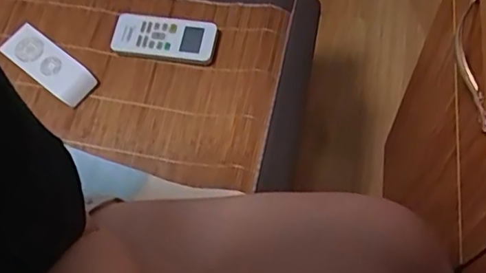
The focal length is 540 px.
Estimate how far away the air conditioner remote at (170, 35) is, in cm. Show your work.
Edge pixels: (113, 31), (215, 44)
Real span ≈ 12.7 cm
Span in the image = sqrt((215 - 113)^2 + (44 - 31)^2) = 103 px
Distance from the camera = focal length * real span / span in the image = 540 * 12.7 / 103 = 66.6 cm
